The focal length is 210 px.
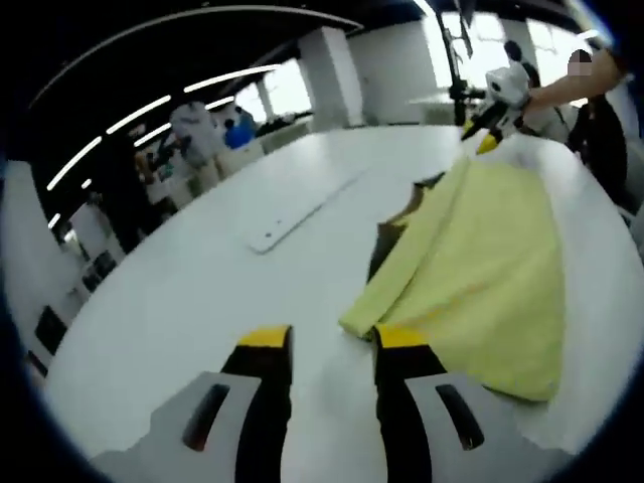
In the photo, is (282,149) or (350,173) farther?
(282,149)

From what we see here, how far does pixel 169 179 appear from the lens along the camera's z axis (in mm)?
1528

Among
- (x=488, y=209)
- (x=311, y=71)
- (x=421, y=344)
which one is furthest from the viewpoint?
(x=311, y=71)

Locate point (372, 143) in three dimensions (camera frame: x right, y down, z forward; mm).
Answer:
(126, -277, 587)

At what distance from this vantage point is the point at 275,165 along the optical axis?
2.229 feet

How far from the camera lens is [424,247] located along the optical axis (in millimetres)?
199

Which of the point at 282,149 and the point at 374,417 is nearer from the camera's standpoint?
the point at 374,417

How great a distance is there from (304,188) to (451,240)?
30.7 cm

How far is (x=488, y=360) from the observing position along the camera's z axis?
94 mm

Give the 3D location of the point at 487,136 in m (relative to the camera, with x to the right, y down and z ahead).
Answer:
(0.281, -0.179, 0.274)

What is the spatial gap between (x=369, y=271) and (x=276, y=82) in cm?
590.3

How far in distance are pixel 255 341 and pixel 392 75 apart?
4.789 metres

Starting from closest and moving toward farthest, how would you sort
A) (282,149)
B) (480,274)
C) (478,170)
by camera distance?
(480,274)
(478,170)
(282,149)

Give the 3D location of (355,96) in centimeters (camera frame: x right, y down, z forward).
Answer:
(48.5, -271.1, 347.8)

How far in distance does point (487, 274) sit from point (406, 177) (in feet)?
0.797

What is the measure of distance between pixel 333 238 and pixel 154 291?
1.102ft

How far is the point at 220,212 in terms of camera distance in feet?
1.538

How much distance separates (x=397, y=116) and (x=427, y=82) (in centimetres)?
103.0

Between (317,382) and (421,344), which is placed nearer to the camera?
(421,344)

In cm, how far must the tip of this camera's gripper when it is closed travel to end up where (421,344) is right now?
6.2

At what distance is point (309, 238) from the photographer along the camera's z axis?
0.278 meters

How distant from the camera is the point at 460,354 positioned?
0.106 meters

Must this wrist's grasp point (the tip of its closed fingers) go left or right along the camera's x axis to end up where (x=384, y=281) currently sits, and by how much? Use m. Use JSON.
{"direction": "right", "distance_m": 0.049}

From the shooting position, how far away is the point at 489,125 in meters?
0.274

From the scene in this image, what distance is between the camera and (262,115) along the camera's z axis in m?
4.992

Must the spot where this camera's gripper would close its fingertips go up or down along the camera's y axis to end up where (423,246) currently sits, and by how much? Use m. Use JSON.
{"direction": "up", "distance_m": 0.041}

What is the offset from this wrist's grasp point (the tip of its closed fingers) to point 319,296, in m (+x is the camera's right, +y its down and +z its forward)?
(-0.008, 0.006, 0.072)
